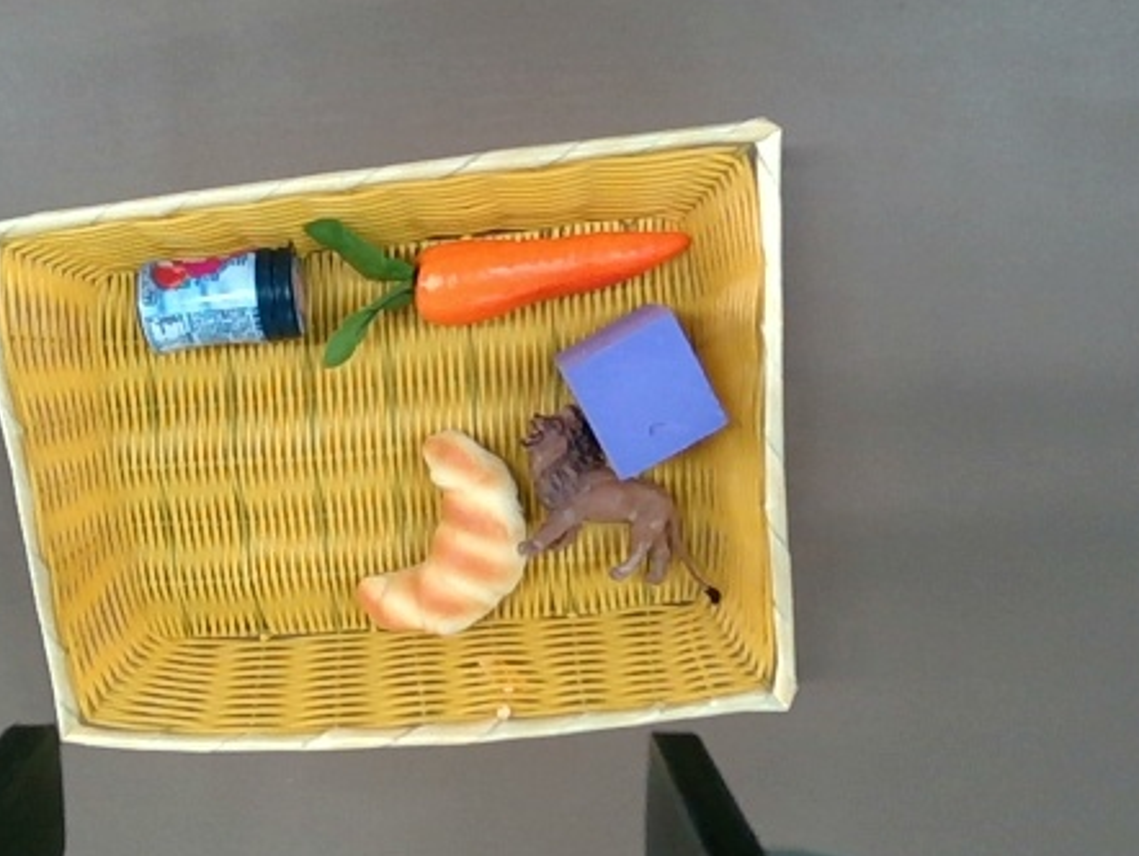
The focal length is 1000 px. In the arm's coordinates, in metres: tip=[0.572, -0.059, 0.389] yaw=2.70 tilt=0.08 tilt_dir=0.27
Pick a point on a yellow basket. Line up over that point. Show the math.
Yellow basket: pixel (14, 413)
Where the gripper would land: (449, 379)
Gap right in the image ~ -0.219 m
Gap up in the image ~ -0.007 m
Image right, in the arm's axes = (cos(yaw), sin(yaw)) = (cos(2.70), sin(2.70)) = (-0.904, 0.427)
Image up, in the arm's axes = (-sin(yaw), cos(yaw)) = (-0.427, -0.904)
Move = gap right * image right + gap up * image up = -0.219 * (-0.904, 0.427) + (-0.007) * (-0.427, -0.904) = (0.201, -0.087) m
Target = tip + move = (0.572, -0.059) + (0.201, -0.087) = (0.773, -0.146) m
Distance to move = sqrt(0.201**2 + (-0.087)**2) = 0.219 m
Already lined up (within 0.02 m)? 0.219 >= 0.02, so no
